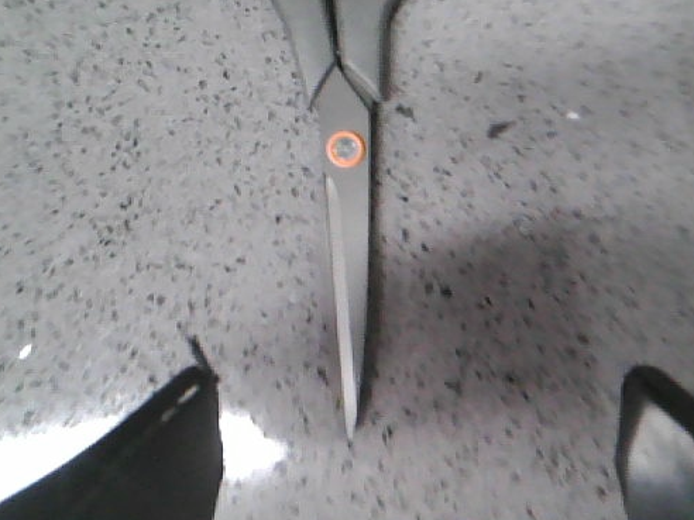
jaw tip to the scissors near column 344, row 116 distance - 11cm.
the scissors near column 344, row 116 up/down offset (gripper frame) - 3cm up.
